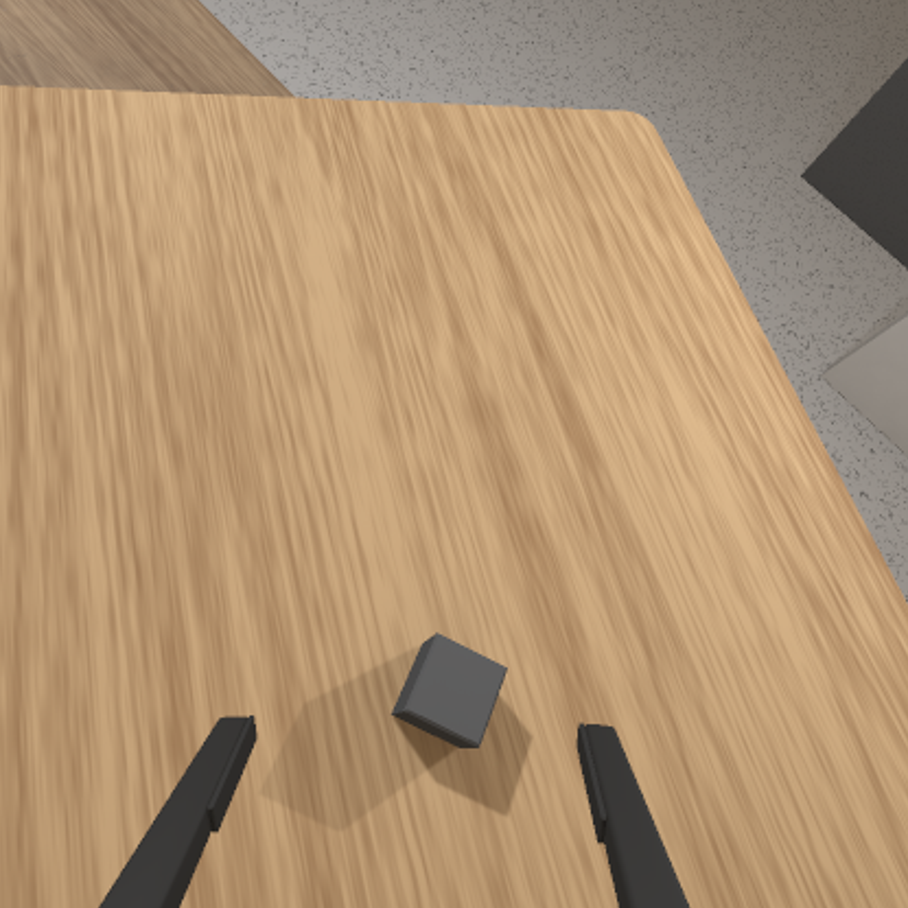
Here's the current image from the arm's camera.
[request] From what the wrist cam shows, up or down to be dead-on the surface at [524, 830]?
[reply] Down.
[request] Would a 0.2 metres advance of the TCP along its approach vector fall short of the cube?
[reply] No.
[request] Tell me the distance from the viewpoint to the surface at [524, 830].
[reply] Around 0.23 metres.
